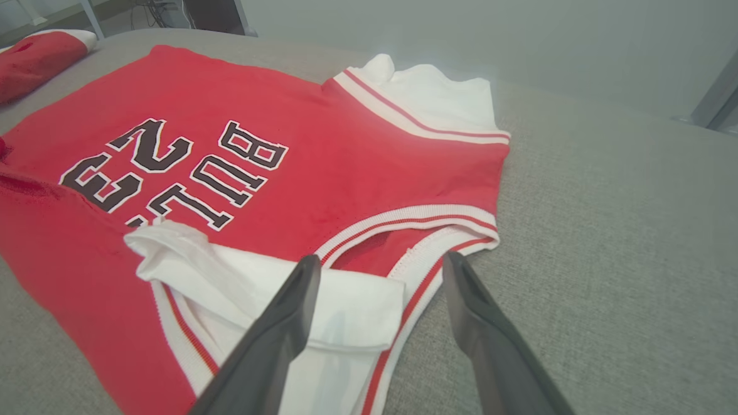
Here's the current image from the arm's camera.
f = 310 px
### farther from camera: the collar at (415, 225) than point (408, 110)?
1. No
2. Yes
1

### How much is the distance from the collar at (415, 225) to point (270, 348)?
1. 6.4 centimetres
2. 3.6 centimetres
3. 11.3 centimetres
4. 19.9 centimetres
3

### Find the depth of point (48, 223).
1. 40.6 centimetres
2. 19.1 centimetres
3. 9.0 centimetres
2

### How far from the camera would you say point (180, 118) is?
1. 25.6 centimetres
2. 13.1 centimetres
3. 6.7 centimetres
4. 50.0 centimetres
1

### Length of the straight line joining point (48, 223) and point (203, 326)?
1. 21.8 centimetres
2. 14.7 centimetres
2

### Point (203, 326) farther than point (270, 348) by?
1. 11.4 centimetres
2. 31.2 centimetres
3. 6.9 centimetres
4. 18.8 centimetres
3

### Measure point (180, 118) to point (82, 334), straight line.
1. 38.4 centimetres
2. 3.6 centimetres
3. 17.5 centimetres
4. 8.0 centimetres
3

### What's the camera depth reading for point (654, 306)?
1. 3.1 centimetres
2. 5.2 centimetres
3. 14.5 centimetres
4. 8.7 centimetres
3

